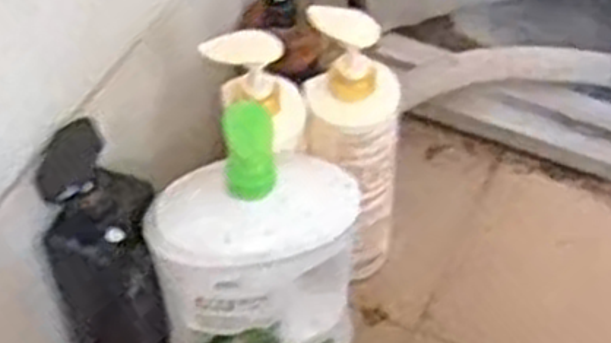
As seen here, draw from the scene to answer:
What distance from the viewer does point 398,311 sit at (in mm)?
1017

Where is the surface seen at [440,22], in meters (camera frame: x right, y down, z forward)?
(0.149, -0.164, 1.225)

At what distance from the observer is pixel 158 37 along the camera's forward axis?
35.63 inches

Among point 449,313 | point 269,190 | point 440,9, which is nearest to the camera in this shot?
point 269,190

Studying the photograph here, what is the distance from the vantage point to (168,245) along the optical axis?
797mm

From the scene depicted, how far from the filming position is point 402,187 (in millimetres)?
1094

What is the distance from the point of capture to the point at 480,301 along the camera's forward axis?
3.391ft

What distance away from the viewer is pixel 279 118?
862mm

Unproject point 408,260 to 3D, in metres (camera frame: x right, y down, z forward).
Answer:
(0.096, 0.084, 1.051)

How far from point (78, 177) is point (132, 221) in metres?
0.05

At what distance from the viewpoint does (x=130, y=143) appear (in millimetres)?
903

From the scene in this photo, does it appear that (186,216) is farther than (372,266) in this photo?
No

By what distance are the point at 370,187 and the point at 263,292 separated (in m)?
0.14

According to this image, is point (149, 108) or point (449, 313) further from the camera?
point (449, 313)

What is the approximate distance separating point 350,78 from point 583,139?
1.095 ft

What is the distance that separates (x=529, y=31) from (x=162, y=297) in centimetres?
57.5

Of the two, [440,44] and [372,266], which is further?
[440,44]

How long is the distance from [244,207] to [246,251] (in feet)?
0.10

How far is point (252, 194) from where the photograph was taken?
783 mm

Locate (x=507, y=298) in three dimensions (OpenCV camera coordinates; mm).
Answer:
(189, 119, 1042)

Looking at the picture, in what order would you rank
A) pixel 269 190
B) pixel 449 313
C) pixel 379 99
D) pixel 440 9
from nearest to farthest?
1. pixel 269 190
2. pixel 379 99
3. pixel 449 313
4. pixel 440 9

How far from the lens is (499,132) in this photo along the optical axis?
1.11 m

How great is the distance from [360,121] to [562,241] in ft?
0.98
